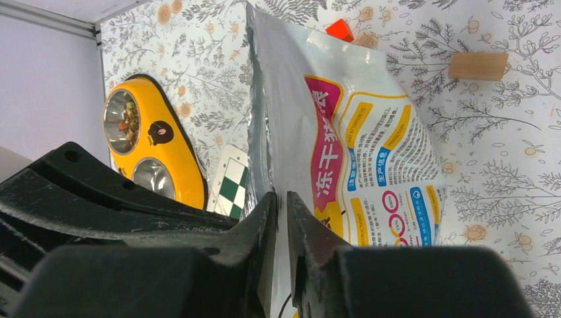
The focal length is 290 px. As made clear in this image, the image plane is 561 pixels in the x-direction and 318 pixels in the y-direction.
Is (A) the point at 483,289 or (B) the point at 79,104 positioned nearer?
(A) the point at 483,289

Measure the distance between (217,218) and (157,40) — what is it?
562mm

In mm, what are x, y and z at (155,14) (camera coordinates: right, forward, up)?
(-264, 588, 307)

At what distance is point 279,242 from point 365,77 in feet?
0.416

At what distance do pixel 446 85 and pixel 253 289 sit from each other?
0.353 metres

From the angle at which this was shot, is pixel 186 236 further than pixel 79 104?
No

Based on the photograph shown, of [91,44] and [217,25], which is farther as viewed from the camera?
[91,44]

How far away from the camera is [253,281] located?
79 mm

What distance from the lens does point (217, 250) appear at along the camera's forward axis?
7.5 cm

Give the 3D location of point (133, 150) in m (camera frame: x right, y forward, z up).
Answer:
(-0.305, 0.583, 0.024)

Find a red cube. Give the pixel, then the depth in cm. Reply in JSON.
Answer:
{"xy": [339, 30], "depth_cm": 37.3}

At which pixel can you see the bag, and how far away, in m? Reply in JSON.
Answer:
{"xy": [357, 132], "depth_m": 0.206}

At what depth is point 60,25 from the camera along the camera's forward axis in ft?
2.248

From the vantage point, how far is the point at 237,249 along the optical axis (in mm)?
77

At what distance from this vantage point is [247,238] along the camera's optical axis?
8.6 cm

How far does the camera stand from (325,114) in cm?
18.6

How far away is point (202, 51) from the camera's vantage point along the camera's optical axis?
0.531m

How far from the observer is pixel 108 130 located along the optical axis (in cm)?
63.5

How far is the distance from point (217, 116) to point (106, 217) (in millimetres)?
401
